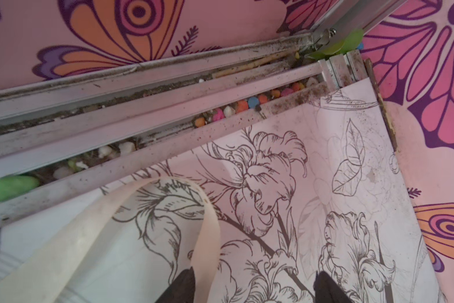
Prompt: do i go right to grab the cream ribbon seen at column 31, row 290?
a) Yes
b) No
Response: b) No

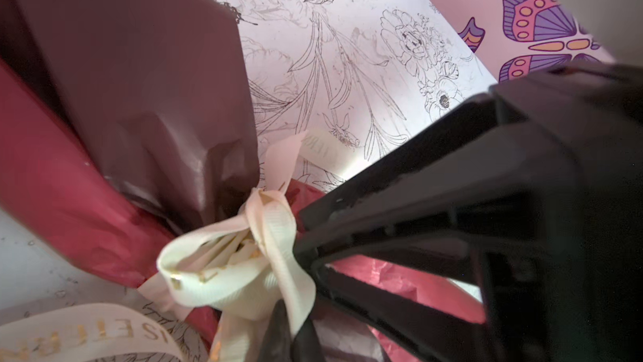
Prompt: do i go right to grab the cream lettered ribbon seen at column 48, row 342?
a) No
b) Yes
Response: a) No

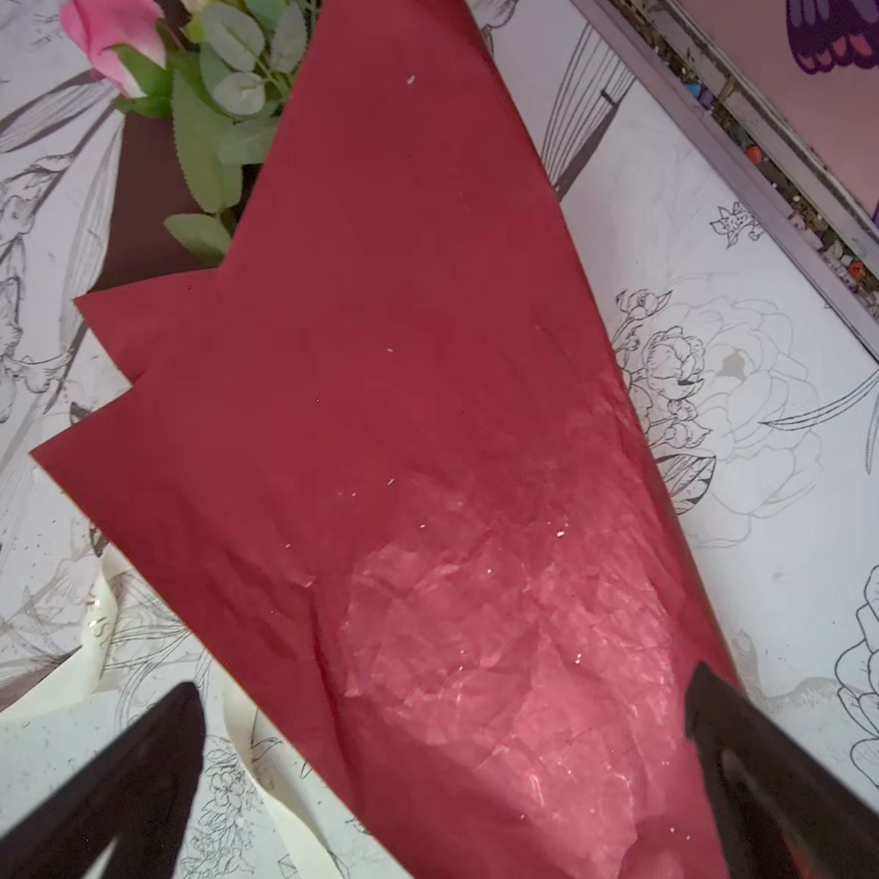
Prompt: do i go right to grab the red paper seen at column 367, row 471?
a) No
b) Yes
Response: a) No

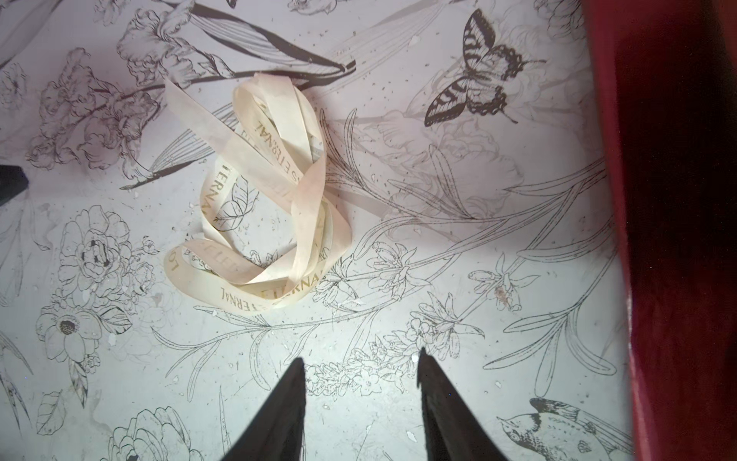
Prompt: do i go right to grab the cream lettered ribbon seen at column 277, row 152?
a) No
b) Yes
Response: a) No

